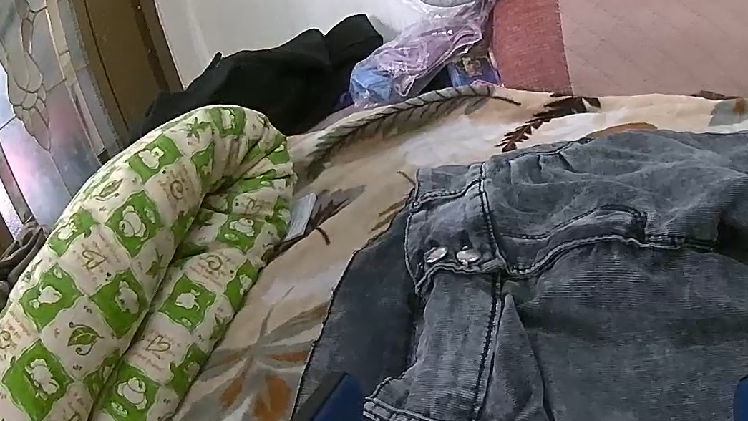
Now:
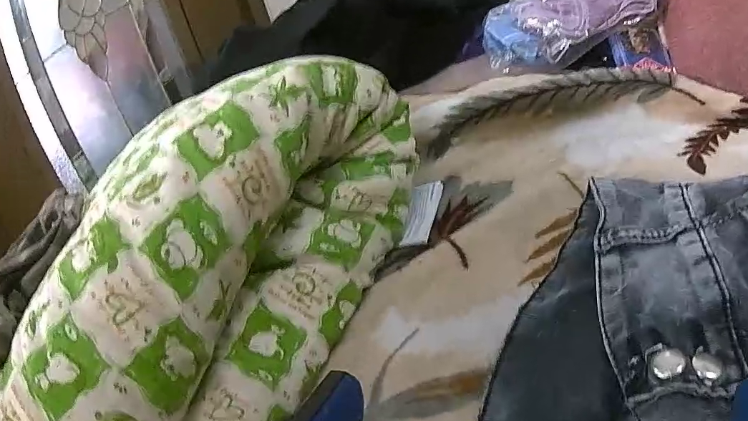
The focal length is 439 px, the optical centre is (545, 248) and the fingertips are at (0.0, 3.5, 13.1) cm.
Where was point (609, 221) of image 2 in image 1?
[421, 191]
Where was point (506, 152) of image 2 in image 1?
[363, 166]
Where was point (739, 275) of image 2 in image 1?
[502, 200]
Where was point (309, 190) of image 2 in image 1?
[217, 201]
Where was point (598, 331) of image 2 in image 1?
[403, 255]
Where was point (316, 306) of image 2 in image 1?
[222, 277]
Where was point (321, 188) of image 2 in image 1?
[225, 199]
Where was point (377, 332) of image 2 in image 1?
[266, 294]
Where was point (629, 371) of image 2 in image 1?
[418, 271]
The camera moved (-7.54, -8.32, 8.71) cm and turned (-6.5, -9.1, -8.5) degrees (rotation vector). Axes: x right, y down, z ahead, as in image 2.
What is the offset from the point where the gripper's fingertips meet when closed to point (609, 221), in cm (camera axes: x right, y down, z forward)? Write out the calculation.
Same point in image 1: (421, 191)
Lens distortion: small
Corrected for the turn = (421, 191) rotated by (6.5, 9.1, 8.5) degrees = (505, 129)
Parallax in x = 505 - 609 = -104 px
Pixels from centre = 505 - 545 = -40 px
Depth = (focal length · move right - pixels from centre · move ahead) / parallax = (439 · (-7.54) - (-40) · 8.71) / (-104) = (-3310.06 - (-348.4)) / (-104) = -2961.66 / (-104) = 28.5 cm
Right of the camera = (x - centre x) · depth / focal length = (609 - 545) · 28.5 / 439 = 4.2 cm
Down from the camera = (y - centre y) · depth / focal length = (221 - 248) · 28.5 / 439 = -1.8 cm
From the fingertips = (right, down, depth) - fingertips = (4.2, -1.8, 28.5) - (0.0, 3.5, 13.1) = (4.2, -5.3, 15.4) cm
Between the fingers? no
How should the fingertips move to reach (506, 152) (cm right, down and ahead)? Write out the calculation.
Same point in image 1: (363, 166)
Lens distortion: too large to triangulate
Depth by eye ≈ 37.0 cm
Right of the camera ≈ -3.3 cm
Down from the camera ≈ -8.3 cm
From the fingertips = (right, down, depth) - fingertips = (-3.3, -8.3, 37.0) - (0.0, 3.5, 13.1) = (-3.3, -11.8, 23.9) cm
Between the fingers? no
